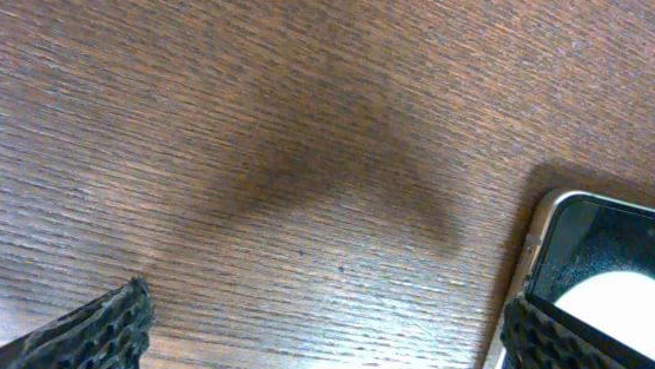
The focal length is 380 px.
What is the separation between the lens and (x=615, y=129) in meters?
0.115

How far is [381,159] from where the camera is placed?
0.342 ft

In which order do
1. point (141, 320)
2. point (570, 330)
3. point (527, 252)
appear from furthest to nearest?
point (527, 252), point (141, 320), point (570, 330)

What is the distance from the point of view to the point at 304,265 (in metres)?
0.106

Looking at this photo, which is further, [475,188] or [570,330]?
[475,188]

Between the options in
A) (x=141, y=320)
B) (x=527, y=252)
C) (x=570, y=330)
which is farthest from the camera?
(x=527, y=252)

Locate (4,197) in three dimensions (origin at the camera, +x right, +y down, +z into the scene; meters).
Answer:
(-0.077, 0.003, 0.092)

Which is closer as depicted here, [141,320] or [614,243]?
[141,320]

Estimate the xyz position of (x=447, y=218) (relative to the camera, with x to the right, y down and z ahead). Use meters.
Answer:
(0.035, 0.010, 0.111)

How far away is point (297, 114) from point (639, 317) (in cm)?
13.4

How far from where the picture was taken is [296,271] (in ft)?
0.348

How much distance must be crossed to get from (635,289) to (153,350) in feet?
0.496

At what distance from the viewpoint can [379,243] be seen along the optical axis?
4.27 inches

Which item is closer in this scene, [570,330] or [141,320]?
[570,330]

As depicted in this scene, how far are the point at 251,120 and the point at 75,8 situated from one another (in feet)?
0.154

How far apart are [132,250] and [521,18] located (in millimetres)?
122

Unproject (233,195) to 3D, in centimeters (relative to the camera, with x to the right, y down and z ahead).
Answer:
(-2.4, 0.3, 10.0)

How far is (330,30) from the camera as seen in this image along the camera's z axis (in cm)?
9.8

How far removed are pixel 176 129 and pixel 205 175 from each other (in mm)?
13

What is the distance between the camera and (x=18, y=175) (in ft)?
0.299

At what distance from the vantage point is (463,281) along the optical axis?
0.115 meters

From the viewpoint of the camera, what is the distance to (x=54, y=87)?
0.090 meters

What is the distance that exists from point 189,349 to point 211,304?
0.014 metres
